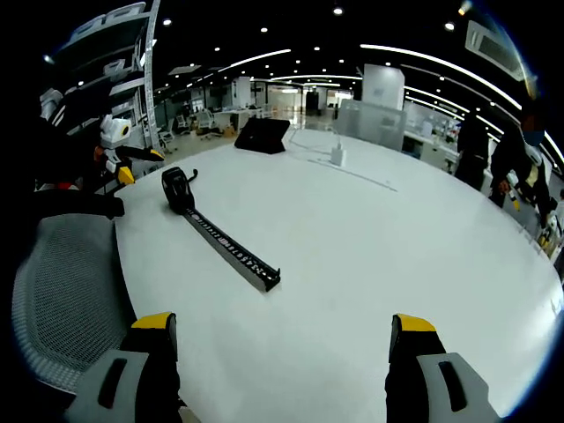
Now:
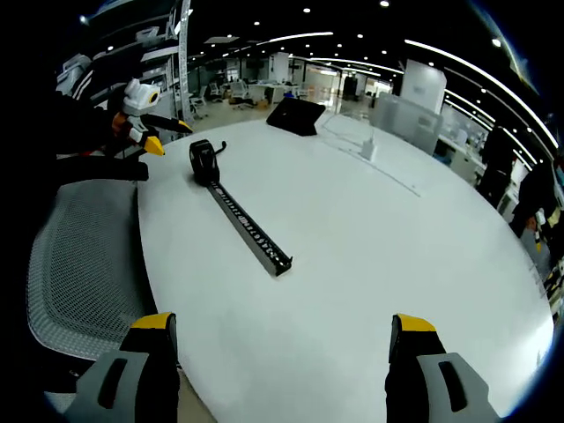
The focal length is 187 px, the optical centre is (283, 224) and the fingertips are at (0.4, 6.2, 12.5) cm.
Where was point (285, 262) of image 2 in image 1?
[273, 276]
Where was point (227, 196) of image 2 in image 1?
[204, 220]
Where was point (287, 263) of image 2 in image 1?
[276, 277]
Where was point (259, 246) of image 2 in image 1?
[244, 264]
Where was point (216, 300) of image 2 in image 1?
[207, 325]
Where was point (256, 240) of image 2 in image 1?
[239, 258]
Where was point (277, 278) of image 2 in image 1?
[267, 293]
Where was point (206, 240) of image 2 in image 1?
[189, 266]
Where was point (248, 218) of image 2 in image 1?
[228, 239]
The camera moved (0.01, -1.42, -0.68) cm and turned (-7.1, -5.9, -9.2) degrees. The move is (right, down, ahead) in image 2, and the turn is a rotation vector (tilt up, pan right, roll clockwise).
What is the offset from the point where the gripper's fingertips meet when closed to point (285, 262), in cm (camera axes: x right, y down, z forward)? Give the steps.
Match in image 1: (273, 276)
Lens distortion: small
Corrected for the turn = (273, 276) rotated by (7.1, 5.9, 9.2) degrees = (286, 251)
Shift in y = 251 - 262 = -11 px
Pixels from centre = 251 - 224 = 27 px
Depth = (focal length * move down - pixels from centre * move ahead) / shift = (187 * (-1.42) - 27 * (-0.68)) / (-11) = (-265.54 - (-18.36)) / (-11) = -247.18 / (-11) = 22.5 cm
Right of the camera = (x - centre x) * depth / focal length = (285 - 283) * 22.5 / 187 = 0.2 cm
Down from the camera = (y - centre y) * depth / focal length = (262 - 224) * 22.5 / 187 = 4.6 cm
Offset = (right, down, depth) - fingertips = (0.2, 4.6, 22.5) - (0.4, 6.2, 12.5) = (-0.2, -1.6, 10.0) cm
Between the fingers? no
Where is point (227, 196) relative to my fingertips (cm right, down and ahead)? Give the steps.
Match in image 1: (204, 220)
Lens distortion: too large to triangulate
Depth: about 31.8 cm
Right of the camera: about -9.9 cm
Down from the camera: about -5.1 cm
Offset = (right, down, depth) - fingertips = (-9.9, -5.1, 31.8) - (0.4, 6.2, 12.5) = (-10.3, -11.3, 19.3) cm
Between the fingers? no
